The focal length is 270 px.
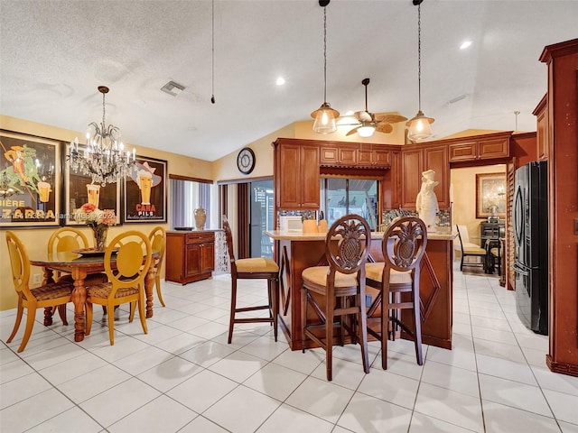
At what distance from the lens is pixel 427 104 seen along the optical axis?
4664 mm

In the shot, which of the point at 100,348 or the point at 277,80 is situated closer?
the point at 100,348

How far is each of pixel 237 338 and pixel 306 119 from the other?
363cm

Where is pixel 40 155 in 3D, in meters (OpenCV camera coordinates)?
(-3.15, -0.77, 3.48)

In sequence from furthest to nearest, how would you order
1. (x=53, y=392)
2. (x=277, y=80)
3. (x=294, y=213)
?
(x=294, y=213), (x=277, y=80), (x=53, y=392)

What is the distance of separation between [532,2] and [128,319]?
515 cm

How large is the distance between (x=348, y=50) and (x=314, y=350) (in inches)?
125

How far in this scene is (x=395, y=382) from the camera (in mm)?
1885

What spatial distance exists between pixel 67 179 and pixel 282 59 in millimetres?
3247

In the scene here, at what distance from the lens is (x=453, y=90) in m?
4.27

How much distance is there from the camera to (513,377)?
1947 mm

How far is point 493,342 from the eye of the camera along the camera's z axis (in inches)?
99.8

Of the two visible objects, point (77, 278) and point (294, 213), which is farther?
point (294, 213)

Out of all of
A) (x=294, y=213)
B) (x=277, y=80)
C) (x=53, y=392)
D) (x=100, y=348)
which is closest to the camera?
(x=53, y=392)

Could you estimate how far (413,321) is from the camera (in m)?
2.31

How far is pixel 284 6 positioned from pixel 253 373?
118 inches

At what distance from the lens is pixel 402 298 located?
2510mm

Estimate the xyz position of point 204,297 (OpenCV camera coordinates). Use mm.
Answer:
(-1228, 1175, 3996)

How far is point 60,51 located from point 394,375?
3766 millimetres

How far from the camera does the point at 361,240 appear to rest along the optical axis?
90.7 inches

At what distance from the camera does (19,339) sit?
2.57m

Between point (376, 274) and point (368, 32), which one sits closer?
point (376, 274)

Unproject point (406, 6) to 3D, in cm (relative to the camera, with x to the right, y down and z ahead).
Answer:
(112, -200, 261)
